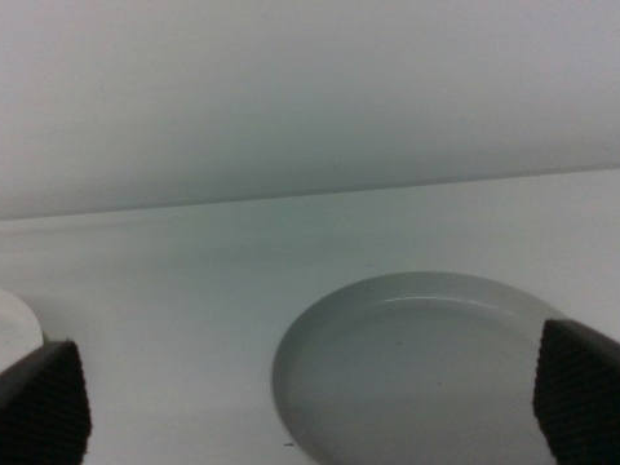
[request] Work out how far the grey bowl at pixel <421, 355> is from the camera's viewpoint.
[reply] 37.8 centimeters
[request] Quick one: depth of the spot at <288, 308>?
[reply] 43.3 centimeters
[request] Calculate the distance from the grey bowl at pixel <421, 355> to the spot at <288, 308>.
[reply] 10.6 centimeters
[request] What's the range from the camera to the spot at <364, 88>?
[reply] 60.2 centimeters
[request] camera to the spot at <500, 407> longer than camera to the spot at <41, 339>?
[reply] nope
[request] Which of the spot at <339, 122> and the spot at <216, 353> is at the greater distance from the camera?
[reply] the spot at <339, 122>
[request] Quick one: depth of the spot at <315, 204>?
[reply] 59.1 centimeters
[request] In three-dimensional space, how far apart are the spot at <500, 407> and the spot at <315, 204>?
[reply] 30.2 centimeters
